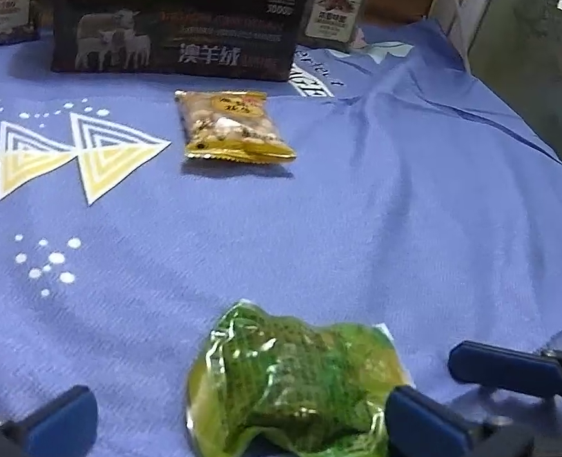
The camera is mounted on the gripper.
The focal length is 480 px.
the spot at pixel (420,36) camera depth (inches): 26.1
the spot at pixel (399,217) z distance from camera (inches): 11.1
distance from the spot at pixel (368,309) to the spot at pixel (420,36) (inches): 22.7
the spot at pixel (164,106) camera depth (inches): 12.6
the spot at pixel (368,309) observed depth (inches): 8.6
